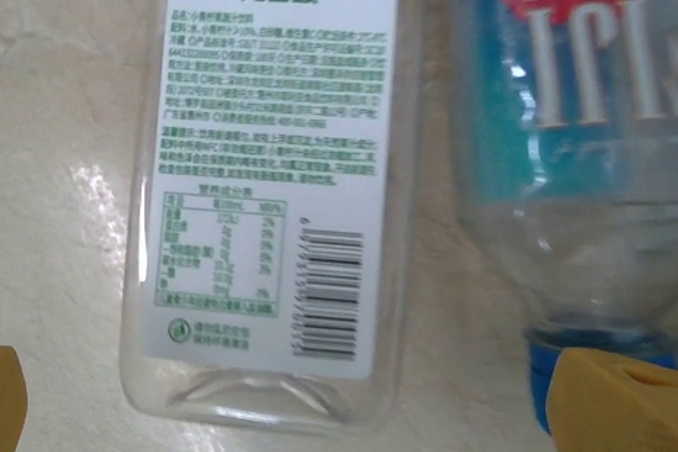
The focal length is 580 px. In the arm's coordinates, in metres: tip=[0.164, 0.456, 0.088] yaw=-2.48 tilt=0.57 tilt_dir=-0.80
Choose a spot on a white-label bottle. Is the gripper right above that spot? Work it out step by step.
White-label bottle: at (271, 158)
Going straight down, the gripper lands at: (295, 337)
Error right in the picture: about -0.006 m
Error up in the picture: about 0.039 m
Picture right, in the arm's axes = (cos(yaw), sin(yaw)) = (cos(-2.48), sin(-2.48)) = (-0.789, -0.614)
Picture up, in the arm's axes = (-sin(yaw), cos(yaw)) = (0.614, -0.789)
Move = error right * picture right + error up * picture up = -0.006 * (-0.789, -0.614) + 0.039 * (0.614, -0.789) = (0.029, -0.027) m
Target = tip + move = (0.164, 0.456) + (0.029, -0.027) = (0.193, 0.429) m
Distance to move = sqrt(0.029^2 + (-0.027)^2) = 0.040 m
Lined up (within 0.02 m)? 0.040 >= 0.02, so no
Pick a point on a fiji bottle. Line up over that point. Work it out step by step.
Fiji bottle: at (591, 70)
Going straight down, the gripper lands at: (295, 337)
Error right in the picture: about 0.057 m
Error up in the picture: about 0.054 m
Picture right, in the arm's axes = (cos(yaw), sin(yaw)) = (cos(-2.48), sin(-2.48)) = (-0.789, -0.614)
Picture up, in the arm's axes = (-sin(yaw), cos(yaw)) = (0.614, -0.789)
Move = error right * picture right + error up * picture up = 0.057 * (-0.789, -0.614) + 0.054 * (0.614, -0.789) = (-0.012, -0.078) m
Target = tip + move = (0.164, 0.456) + (-0.012, -0.078) = (0.152, 0.378) m
Distance to move = sqrt((-0.012)^2 + (-0.078)^2) = 0.079 m
Lined up to begin with (within 0.02 m)? 0.079 >= 0.02, so no
